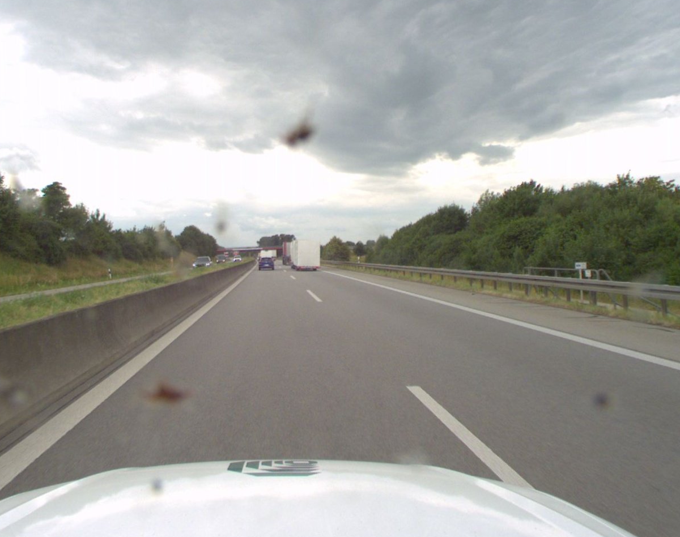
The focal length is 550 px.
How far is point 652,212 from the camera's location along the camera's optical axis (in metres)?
52.9

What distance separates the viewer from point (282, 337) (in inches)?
397

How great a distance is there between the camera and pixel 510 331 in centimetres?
1101

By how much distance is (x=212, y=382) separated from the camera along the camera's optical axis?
21.0ft

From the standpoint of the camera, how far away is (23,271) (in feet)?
139

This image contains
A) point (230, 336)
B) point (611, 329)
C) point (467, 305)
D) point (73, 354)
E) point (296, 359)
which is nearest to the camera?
point (73, 354)

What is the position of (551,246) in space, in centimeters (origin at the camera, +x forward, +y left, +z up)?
(4937, -1733, 189)

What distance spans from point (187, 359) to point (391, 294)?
1324 centimetres

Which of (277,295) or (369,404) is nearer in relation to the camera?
(369,404)

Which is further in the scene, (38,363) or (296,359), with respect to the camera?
(296,359)

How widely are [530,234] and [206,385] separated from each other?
5889 cm

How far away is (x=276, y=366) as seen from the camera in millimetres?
7549

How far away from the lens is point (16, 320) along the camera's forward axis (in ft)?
20.5

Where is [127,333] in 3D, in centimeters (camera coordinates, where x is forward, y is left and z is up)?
(882, 359, -108)

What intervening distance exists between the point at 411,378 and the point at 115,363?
410 centimetres

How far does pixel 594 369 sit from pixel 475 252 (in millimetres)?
67538

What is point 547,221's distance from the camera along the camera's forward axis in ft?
203

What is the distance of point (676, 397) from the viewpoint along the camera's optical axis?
20.2ft

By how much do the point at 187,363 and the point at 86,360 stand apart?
4.44ft

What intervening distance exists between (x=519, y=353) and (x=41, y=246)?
5244 centimetres

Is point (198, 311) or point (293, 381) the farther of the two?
point (198, 311)

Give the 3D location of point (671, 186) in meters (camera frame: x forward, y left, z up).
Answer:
(57.68, -31.13, 7.93)

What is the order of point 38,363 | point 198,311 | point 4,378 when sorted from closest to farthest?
1. point 4,378
2. point 38,363
3. point 198,311
